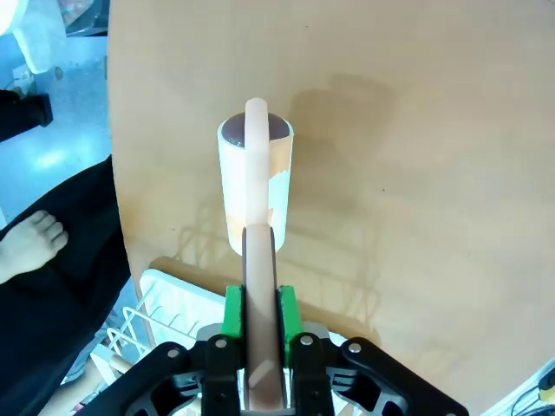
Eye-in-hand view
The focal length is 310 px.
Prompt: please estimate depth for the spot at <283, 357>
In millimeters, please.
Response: 116

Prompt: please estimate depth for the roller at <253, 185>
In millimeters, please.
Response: 158

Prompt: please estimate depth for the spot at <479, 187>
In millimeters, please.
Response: 204

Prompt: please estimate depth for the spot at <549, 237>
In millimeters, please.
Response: 198

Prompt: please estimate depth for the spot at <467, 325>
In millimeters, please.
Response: 281

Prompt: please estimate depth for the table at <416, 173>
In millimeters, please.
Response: 219

